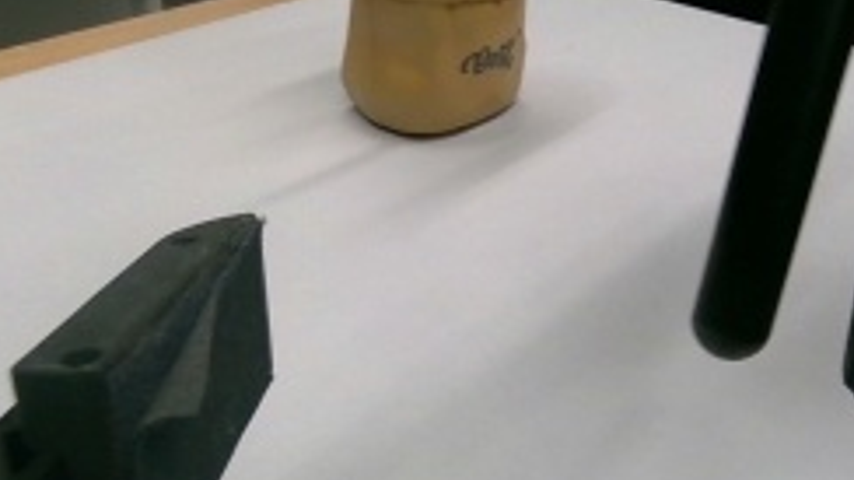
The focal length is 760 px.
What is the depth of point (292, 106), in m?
0.357
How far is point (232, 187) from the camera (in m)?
0.295
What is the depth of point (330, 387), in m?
0.209
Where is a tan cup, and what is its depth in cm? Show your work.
Location: (435, 47)
Opposite edges: (350, 18), (521, 31)
Apparent span = √((521 − 350)² + (31 − 18)²) = 171 px
True span ≈ 7.3 cm
Distance = focal length × true span / apparent span = 760 × 7.3 / 171 = 32.4 cm
